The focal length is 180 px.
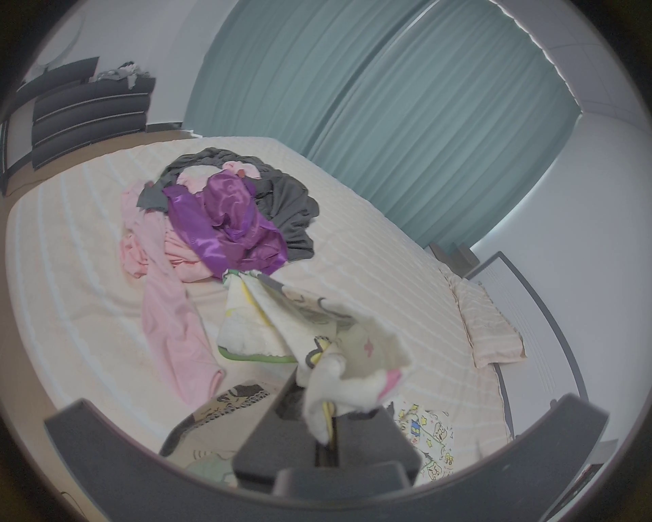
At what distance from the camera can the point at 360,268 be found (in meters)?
0.549

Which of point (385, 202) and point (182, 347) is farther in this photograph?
point (385, 202)

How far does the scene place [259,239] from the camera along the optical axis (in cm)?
32.8

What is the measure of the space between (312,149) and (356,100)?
516 mm

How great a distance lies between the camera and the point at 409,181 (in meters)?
1.287

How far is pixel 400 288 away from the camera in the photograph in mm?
615

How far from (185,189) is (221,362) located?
1.021 feet

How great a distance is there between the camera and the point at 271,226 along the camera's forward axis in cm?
34.3

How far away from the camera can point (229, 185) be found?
0.310m

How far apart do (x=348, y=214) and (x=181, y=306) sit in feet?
2.418

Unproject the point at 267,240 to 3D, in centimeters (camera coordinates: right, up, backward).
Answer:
(-11.8, 4.2, -34.5)

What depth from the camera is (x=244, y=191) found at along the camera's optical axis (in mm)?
327

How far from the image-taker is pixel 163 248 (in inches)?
7.98

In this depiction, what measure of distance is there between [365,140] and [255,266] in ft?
4.509

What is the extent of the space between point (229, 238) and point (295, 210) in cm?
18.8

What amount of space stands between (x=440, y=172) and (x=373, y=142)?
0.600m

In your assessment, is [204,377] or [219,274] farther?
[219,274]

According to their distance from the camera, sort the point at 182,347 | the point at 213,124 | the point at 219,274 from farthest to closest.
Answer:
the point at 213,124 → the point at 219,274 → the point at 182,347

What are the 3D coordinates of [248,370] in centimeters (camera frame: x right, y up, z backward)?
(-10.9, -15.4, -21.3)

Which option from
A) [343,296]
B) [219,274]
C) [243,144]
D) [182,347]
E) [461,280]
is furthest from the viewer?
[461,280]

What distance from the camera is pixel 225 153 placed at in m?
0.489

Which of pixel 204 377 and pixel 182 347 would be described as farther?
pixel 182 347

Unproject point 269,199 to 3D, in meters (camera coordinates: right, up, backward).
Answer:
(-0.138, 0.153, -0.407)
